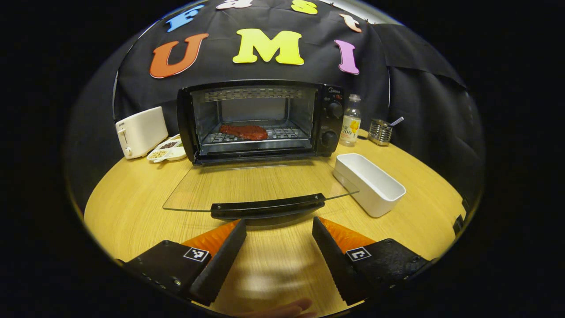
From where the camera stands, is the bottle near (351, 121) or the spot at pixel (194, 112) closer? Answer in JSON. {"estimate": "spot at pixel (194, 112)"}
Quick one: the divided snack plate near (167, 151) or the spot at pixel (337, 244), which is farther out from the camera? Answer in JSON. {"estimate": "divided snack plate near (167, 151)"}
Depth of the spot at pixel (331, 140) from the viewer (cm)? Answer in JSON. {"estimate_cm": 27.3}
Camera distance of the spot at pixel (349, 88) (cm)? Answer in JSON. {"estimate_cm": 58.4}
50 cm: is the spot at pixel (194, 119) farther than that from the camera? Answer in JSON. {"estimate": false}
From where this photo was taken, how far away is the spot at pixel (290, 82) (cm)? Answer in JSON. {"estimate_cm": 20.9}
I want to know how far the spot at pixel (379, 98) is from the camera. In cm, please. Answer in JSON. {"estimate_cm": 60.2}
